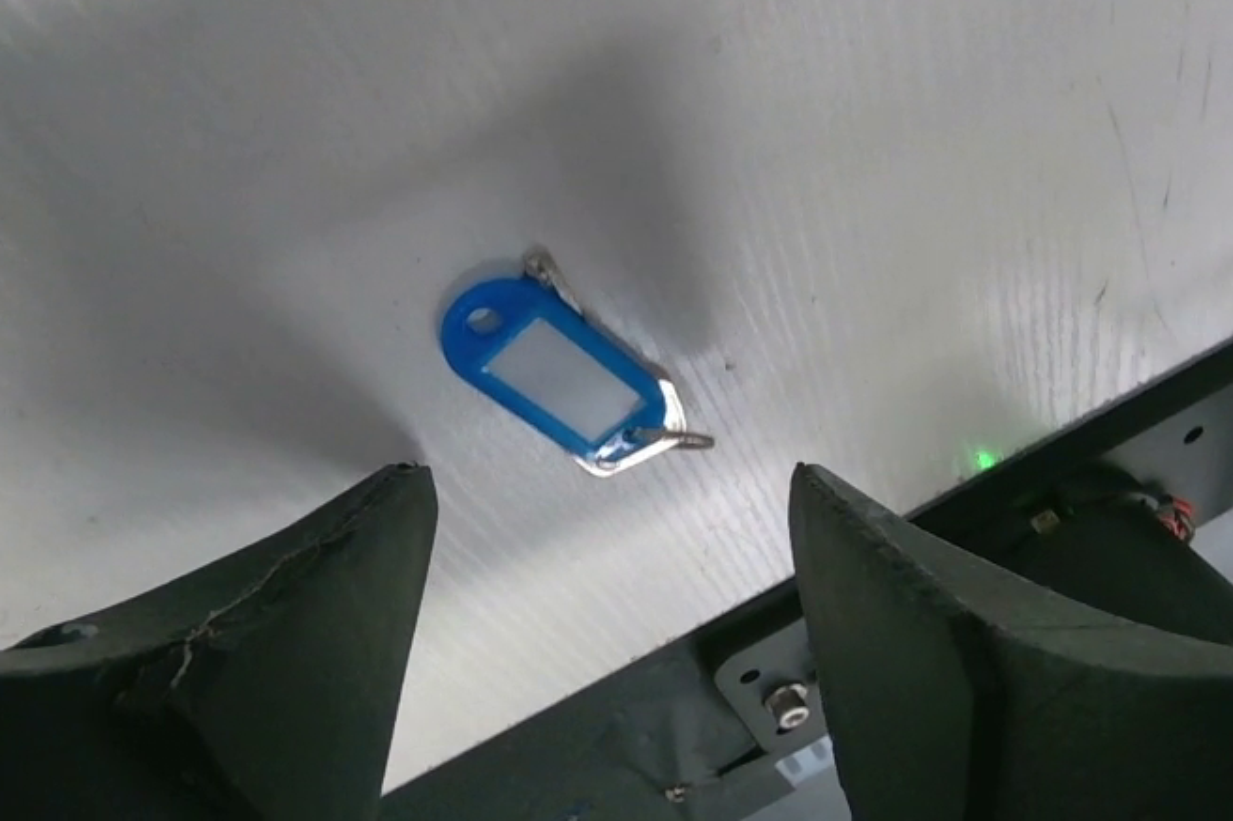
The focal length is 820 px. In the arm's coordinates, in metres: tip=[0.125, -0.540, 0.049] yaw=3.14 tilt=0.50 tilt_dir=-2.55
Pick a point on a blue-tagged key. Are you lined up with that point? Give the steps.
Blue-tagged key: pixel (561, 376)
Where the gripper would land: (584, 440)
Error right in the picture ~ -0.004 m
Error up in the picture ~ 0.016 m
Picture right, in the arm's axes = (cos(yaw), sin(yaw)) = (cos(3.14), sin(3.14)) = (-1.000, 0.002)
Picture up, in the arm's axes = (-sin(yaw), cos(yaw)) = (-0.002, -1.000)
Move = error right * picture right + error up * picture up = -0.004 * (-1.000, 0.002) + 0.016 * (-0.002, -1.000) = (0.004, -0.016) m
Target = tip + move = (0.125, -0.540) + (0.004, -0.016) = (0.129, -0.556) m
Length of the move = sqrt(0.004**2 + (-0.016)**2) = 0.016 m
Lined up (within 0.02 m)? 0.016 < 0.02, so yes
